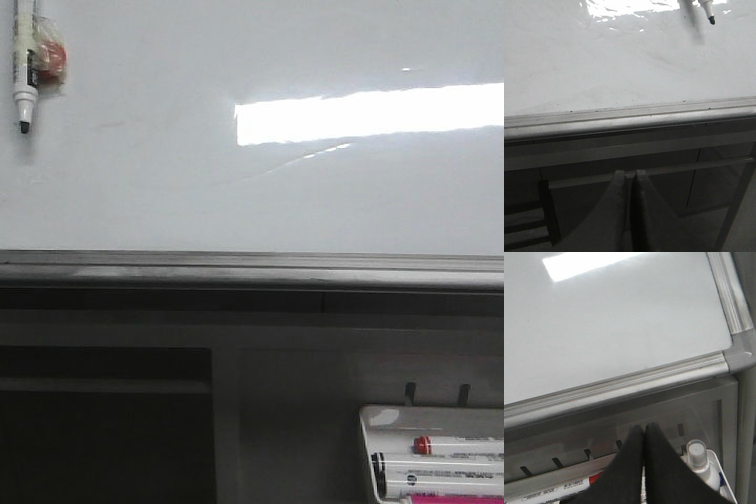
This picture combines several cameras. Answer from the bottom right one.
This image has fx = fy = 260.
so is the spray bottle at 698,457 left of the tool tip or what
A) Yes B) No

B) No

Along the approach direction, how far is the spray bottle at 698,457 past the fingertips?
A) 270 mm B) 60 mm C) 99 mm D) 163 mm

C) 99 mm

